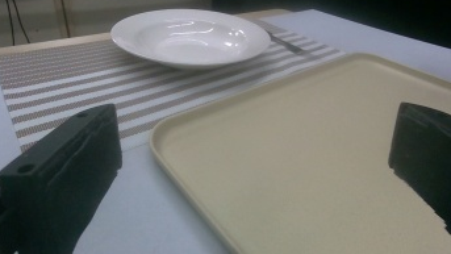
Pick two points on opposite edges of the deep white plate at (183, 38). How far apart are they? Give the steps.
True span ≈ 20.6 cm
Opposite edges: (112, 38), (268, 38)
Span in pixels = 268 - 112 = 156 px
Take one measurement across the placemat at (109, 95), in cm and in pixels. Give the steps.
True span ≈ 31.8 cm
Opposite edges: (8, 108), (290, 73)
Span in pixels = √((290 - 8)² + (108 - 73)²) = 284 px
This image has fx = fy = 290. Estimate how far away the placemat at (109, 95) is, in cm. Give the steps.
Distance = focal length · true span / span in pixels = 290 · 31.8 / 284 = 32.5 cm
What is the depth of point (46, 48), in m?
0.389
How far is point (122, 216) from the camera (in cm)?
18.3
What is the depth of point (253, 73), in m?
0.377
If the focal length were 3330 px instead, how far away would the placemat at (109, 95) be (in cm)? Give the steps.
Distance = focal length · true span / span in pixels = 3330 · 31.8 / 284 = 372.9 cm
